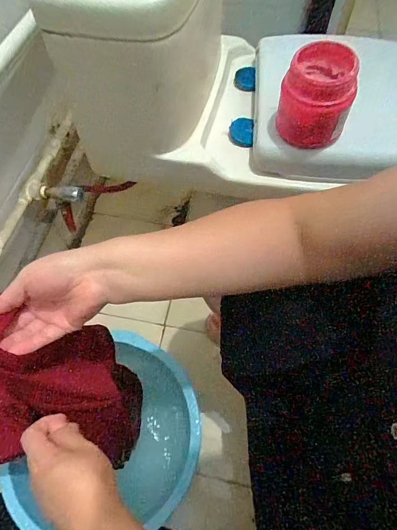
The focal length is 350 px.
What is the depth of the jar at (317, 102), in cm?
48.9
